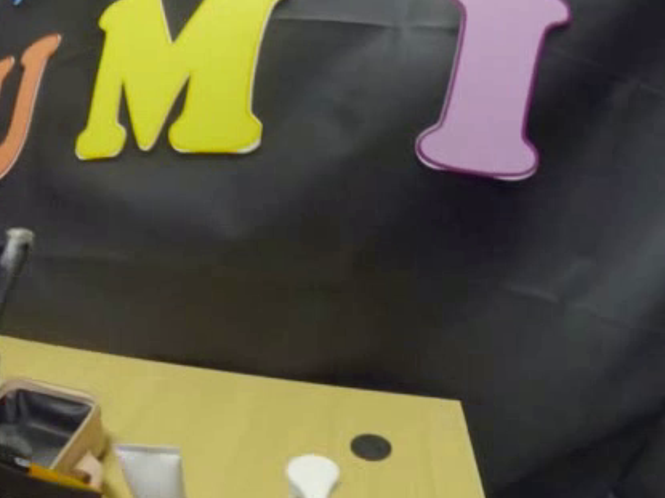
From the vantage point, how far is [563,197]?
0.731m

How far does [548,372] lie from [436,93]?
53.4 centimetres

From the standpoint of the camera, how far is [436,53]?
2.282 ft

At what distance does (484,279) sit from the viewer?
2.519 ft

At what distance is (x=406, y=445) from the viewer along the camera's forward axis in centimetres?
66.2

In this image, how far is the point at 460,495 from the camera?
562 millimetres

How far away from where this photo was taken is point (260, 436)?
65.9cm

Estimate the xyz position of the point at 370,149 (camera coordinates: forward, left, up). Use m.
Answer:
(0.734, -0.048, 0.161)

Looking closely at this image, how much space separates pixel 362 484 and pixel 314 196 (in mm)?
447

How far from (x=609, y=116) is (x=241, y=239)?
576 millimetres

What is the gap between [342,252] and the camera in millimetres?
774

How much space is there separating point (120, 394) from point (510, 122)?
71.5cm

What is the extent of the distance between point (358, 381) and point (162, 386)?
1.038 feet

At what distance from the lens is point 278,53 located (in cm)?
72.2

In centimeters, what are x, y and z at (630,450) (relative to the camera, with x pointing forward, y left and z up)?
(81.5, -56.8, -40.8)

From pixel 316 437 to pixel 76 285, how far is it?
0.505 metres

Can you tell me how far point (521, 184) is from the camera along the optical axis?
730 millimetres

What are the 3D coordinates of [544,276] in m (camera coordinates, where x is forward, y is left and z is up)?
(0.762, -0.319, -0.035)
